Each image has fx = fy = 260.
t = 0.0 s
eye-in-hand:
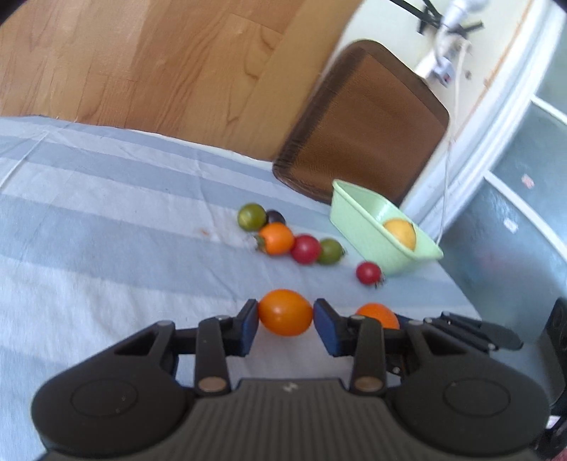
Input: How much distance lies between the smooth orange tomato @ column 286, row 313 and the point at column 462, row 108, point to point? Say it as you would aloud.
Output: seventy-two centimetres
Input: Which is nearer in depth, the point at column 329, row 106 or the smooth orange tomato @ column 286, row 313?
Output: the smooth orange tomato @ column 286, row 313
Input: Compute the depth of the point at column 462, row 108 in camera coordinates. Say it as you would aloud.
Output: fifty-three centimetres
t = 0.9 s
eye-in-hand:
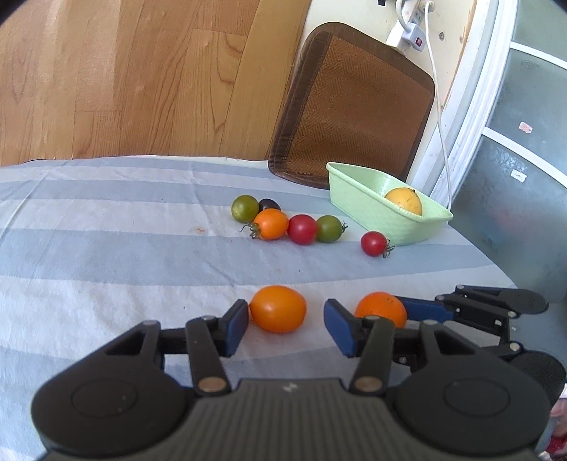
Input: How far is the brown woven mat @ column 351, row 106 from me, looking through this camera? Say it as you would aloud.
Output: forty-six centimetres
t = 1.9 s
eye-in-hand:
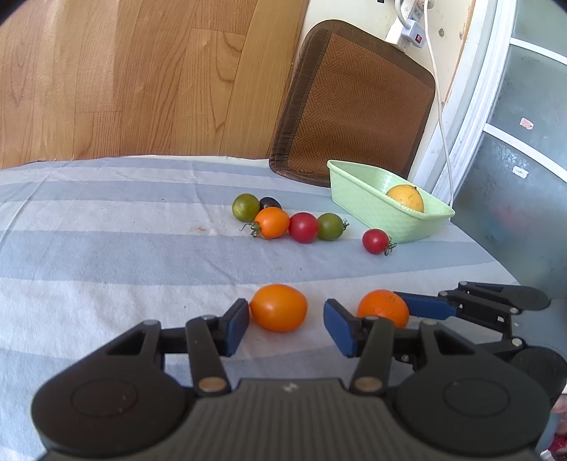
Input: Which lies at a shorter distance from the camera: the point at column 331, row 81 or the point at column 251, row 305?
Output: the point at column 251, row 305
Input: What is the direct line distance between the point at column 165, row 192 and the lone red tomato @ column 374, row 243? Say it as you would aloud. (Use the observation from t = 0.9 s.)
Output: twenty-four centimetres
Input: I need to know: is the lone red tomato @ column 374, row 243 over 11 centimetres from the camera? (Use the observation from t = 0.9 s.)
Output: yes
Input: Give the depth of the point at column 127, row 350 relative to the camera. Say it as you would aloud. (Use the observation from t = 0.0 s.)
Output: seven centimetres
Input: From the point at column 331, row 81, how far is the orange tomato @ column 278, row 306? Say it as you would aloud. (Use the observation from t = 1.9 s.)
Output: forty-three centimetres
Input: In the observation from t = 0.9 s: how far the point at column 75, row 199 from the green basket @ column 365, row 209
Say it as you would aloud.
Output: thirty-five centimetres
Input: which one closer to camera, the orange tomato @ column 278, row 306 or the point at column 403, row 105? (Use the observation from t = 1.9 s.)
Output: the orange tomato @ column 278, row 306
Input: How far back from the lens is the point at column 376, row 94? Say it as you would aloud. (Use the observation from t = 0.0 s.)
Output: forty-one centimetres
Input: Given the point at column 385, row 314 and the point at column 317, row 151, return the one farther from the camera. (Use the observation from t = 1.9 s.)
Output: the point at column 317, row 151
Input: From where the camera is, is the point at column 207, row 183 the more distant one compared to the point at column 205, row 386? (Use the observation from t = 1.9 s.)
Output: yes
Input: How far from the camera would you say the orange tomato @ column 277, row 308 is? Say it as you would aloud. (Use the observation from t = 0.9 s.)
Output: fifteen centimetres
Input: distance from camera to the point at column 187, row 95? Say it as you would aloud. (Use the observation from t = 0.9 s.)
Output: thirty-five centimetres
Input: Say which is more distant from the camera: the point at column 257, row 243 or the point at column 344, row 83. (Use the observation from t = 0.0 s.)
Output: the point at column 344, row 83
